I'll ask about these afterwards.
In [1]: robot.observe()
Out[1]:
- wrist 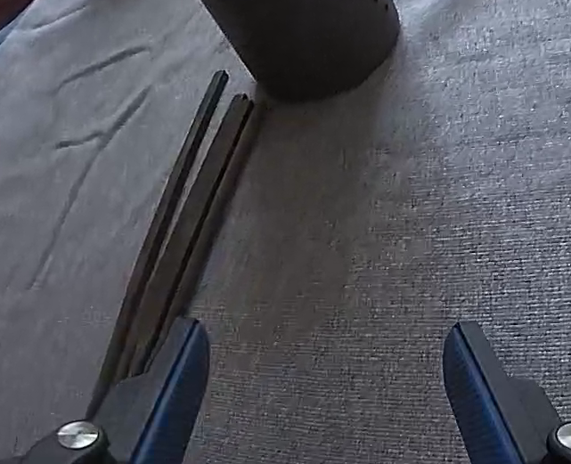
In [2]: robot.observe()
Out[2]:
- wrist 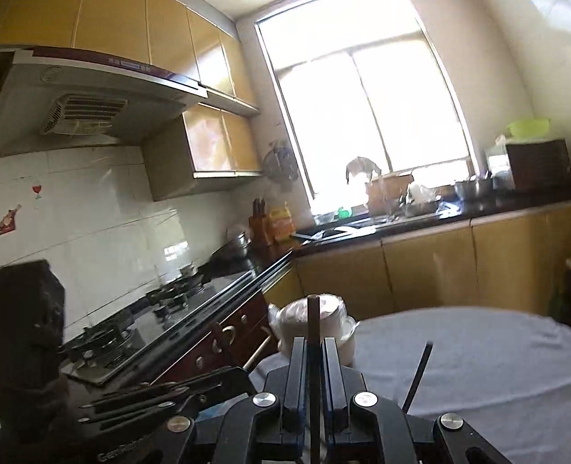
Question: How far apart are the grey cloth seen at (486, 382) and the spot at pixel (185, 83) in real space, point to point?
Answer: 51.9 inches

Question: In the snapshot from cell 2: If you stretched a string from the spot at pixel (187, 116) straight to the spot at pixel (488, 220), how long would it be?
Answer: 58.3 inches

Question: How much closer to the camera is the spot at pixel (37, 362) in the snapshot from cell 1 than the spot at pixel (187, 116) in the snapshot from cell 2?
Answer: 39.0 inches

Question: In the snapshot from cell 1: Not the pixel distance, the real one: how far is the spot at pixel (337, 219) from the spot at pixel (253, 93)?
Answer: 3.6 inches

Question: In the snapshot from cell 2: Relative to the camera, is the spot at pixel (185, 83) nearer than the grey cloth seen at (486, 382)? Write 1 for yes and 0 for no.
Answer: 0

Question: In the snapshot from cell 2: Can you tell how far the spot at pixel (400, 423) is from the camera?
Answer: 2.3 inches

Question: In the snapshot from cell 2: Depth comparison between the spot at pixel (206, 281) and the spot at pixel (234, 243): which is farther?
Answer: the spot at pixel (234, 243)

